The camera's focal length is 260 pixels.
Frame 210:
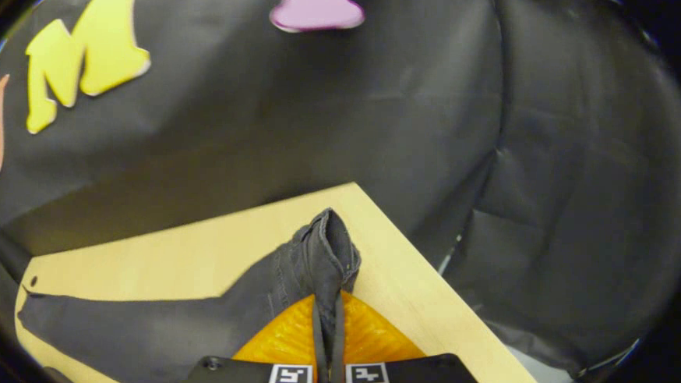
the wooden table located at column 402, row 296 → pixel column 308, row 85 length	40.8 centimetres.
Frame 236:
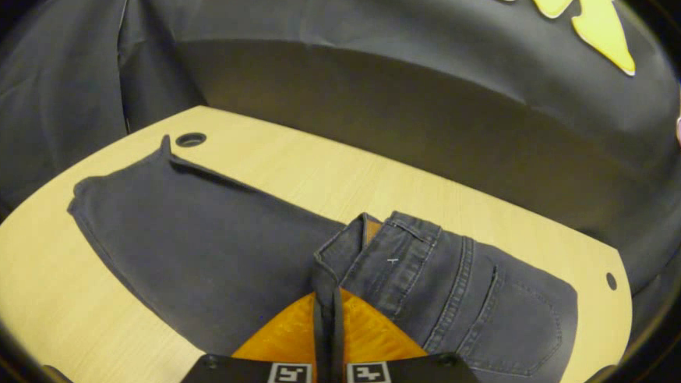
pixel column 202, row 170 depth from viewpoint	26.8 centimetres.
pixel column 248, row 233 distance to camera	22.1 centimetres.
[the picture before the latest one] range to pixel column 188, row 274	34.9 centimetres.
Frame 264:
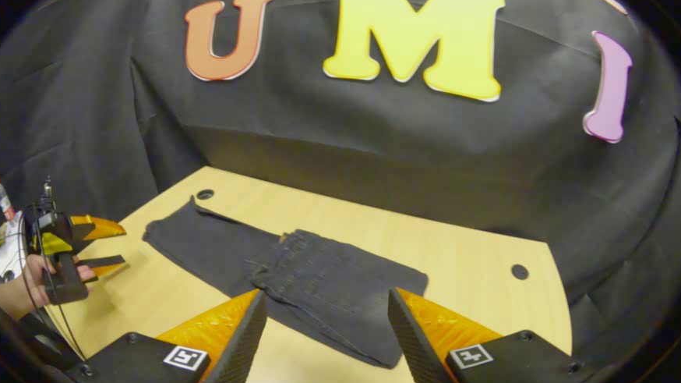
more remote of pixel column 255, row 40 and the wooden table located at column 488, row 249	The wooden table located at column 488, row 249.
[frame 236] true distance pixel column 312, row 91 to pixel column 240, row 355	37.6 centimetres.
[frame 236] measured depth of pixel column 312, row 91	35.5 centimetres.
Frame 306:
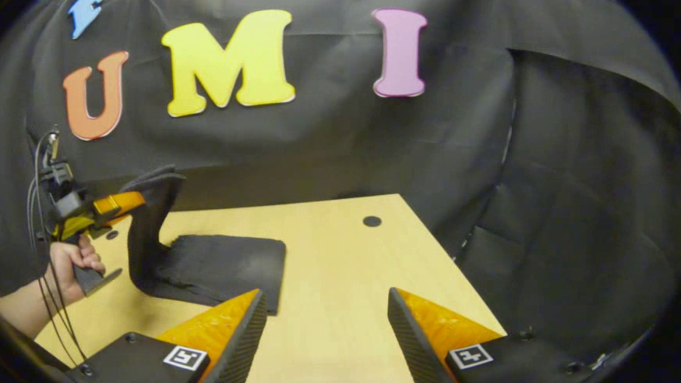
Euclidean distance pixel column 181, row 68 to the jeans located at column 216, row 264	57.6 centimetres.
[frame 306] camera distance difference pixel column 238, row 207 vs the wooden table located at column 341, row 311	34.6 centimetres.
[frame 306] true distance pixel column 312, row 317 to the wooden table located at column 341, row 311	5.6 centimetres.
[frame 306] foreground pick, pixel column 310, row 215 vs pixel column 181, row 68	Pixel column 181, row 68.
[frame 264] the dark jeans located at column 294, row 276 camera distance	41.4 centimetres.
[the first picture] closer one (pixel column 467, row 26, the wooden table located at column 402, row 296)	The wooden table located at column 402, row 296.
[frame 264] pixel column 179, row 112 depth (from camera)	55.7 centimetres.
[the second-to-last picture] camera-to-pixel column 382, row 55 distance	41.0 centimetres.
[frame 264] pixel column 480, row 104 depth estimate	39.8 centimetres.
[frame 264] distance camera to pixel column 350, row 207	66.5 centimetres.
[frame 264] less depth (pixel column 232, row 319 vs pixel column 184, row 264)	Pixel column 232, row 319.
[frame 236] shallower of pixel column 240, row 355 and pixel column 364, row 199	Pixel column 240, row 355.
